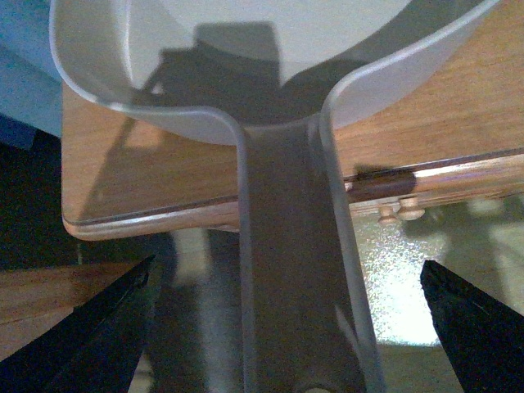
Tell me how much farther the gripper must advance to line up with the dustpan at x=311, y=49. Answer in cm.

11.6 centimeters

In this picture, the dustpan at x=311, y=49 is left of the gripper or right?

Right

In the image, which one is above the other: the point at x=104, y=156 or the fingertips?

The point at x=104, y=156

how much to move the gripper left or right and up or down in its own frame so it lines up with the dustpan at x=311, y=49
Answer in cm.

1.9 centimeters right; 5.2 centimeters up

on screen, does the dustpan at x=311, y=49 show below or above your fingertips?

Above

